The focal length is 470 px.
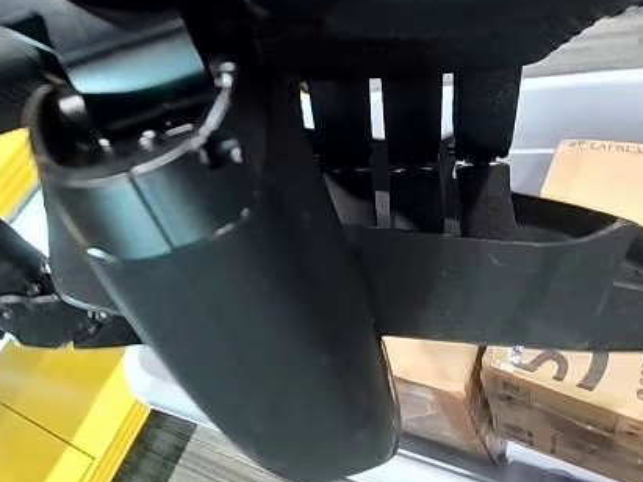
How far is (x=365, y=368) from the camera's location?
0.089 metres

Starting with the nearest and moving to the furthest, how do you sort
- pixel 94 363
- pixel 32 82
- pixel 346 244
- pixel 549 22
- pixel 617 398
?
1. pixel 549 22
2. pixel 346 244
3. pixel 32 82
4. pixel 617 398
5. pixel 94 363

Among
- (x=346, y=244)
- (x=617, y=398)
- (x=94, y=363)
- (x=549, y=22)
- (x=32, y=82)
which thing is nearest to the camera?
(x=549, y=22)

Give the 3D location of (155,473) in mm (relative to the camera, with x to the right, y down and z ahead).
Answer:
(-326, 459, 967)

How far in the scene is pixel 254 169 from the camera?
0.061 metres

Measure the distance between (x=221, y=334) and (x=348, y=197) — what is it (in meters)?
0.050

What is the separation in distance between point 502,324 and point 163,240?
68 mm

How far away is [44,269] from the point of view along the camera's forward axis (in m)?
0.197

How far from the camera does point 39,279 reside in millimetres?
194

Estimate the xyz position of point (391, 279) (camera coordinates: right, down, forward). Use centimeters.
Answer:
(1.3, 0.7, 8.9)

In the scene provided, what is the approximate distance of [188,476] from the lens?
93.5cm

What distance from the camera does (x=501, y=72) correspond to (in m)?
0.097

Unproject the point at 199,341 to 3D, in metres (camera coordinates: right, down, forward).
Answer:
(-0.018, 0.015, 0.072)

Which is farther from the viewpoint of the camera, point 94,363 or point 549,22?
point 94,363

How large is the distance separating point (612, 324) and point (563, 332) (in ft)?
0.036

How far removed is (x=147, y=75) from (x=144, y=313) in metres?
0.032

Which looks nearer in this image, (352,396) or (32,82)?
(352,396)

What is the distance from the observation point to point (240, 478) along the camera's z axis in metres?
0.889

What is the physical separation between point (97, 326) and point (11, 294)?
3.4 centimetres

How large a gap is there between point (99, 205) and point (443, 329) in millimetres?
66

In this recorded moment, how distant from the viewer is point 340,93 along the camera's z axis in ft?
0.336

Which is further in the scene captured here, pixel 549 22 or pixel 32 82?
pixel 32 82

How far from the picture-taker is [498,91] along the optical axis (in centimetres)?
10.2
